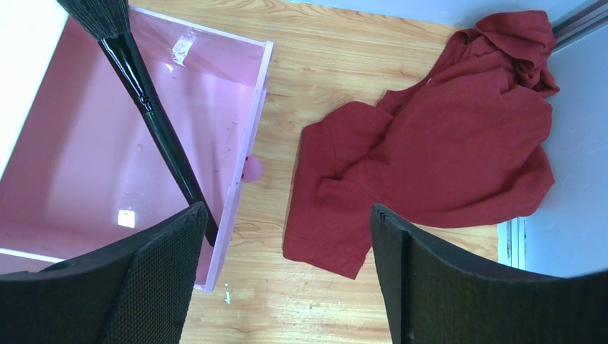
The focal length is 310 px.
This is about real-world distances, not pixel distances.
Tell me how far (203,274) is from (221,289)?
23.2 centimetres

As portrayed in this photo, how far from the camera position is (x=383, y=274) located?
0.406 feet

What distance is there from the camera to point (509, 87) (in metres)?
0.422

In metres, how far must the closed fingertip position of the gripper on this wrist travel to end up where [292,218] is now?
0.243

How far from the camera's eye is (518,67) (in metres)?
0.438

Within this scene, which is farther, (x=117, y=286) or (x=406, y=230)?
(x=406, y=230)

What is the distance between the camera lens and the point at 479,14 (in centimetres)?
43.9

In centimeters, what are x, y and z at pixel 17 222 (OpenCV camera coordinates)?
(-18.0, 3.3, 19.4)

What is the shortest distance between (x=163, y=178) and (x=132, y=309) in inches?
6.61

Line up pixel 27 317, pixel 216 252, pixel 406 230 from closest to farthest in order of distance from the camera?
pixel 27 317 < pixel 406 230 < pixel 216 252

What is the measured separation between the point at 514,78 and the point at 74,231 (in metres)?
0.548

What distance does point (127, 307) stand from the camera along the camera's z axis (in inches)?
3.17

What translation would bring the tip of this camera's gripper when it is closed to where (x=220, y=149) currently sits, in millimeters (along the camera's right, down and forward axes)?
(-58, -36, 97)

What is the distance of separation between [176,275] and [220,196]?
131 mm

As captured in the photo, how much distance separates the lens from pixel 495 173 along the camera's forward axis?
17.70 inches

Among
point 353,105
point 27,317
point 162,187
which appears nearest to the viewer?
point 27,317

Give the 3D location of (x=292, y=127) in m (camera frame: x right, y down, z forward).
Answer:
(-0.011, -0.058, 0.422)

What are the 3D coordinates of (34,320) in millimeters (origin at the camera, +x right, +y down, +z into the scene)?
(-47, 27, 54)

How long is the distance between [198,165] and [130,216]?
6.3cm

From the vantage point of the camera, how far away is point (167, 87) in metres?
0.244

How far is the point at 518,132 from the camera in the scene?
451mm

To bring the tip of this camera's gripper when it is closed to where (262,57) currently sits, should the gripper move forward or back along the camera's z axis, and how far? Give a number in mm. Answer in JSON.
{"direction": "forward", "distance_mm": 37}

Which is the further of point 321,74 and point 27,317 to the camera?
point 321,74

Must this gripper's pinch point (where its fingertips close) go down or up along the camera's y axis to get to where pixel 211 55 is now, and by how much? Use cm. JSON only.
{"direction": "up", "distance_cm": 9.9}

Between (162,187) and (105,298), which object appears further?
(162,187)

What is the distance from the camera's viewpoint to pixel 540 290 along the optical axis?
4.4 cm

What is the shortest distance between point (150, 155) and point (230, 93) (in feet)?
0.258
